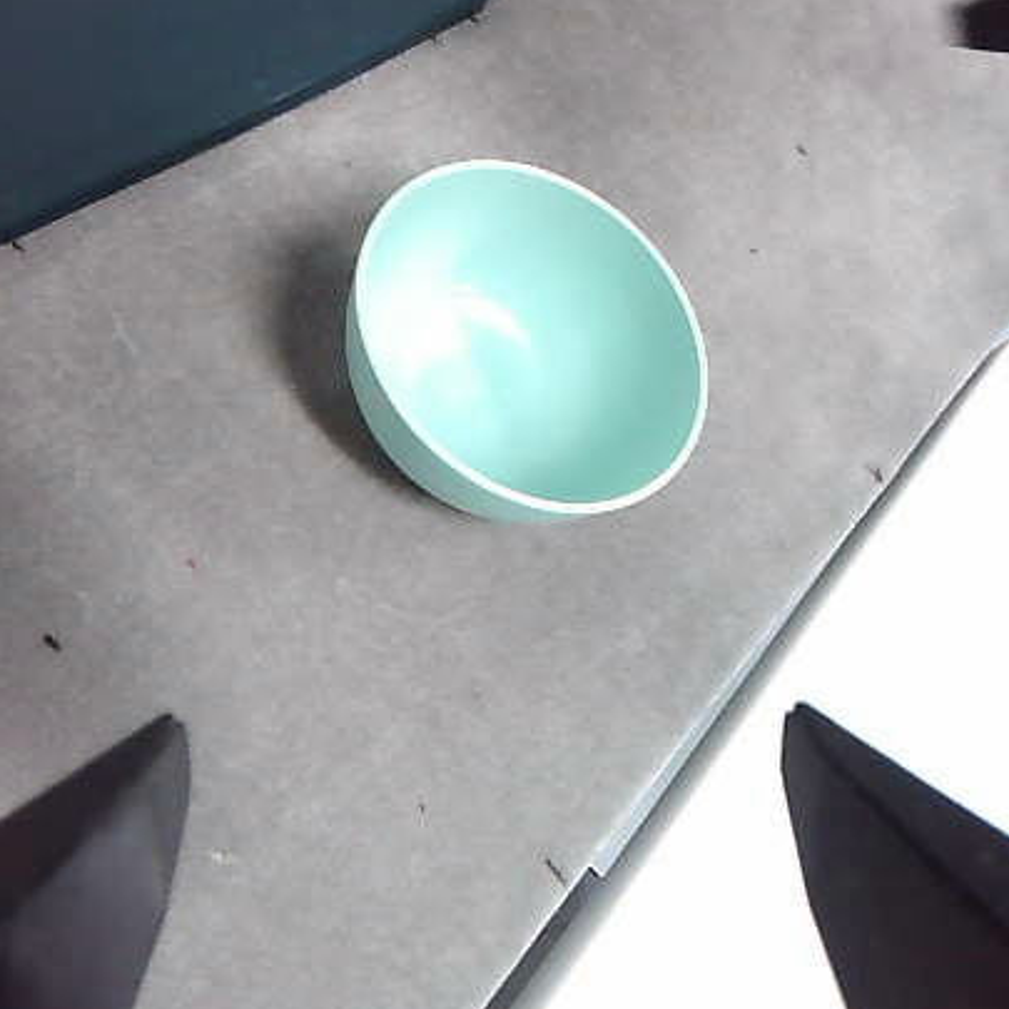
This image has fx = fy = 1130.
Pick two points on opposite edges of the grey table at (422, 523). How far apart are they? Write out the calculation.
Actual size ≈ 25.5 cm
Opposite edges: (71, 220), (676, 743)
Size in pixels = sqrt((676 - 71)^2 + (743 - 220)^2) = 800 px
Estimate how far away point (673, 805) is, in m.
0.365
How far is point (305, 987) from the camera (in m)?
0.298
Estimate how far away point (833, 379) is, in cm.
47.3
